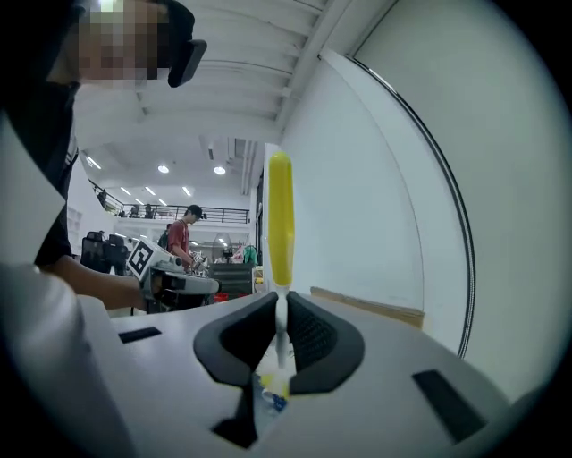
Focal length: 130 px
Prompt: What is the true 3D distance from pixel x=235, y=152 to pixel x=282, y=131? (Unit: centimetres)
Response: 394 centimetres

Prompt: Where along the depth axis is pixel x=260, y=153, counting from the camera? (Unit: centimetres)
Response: 413 centimetres

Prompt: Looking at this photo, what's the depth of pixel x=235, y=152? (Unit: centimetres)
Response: 456 centimetres

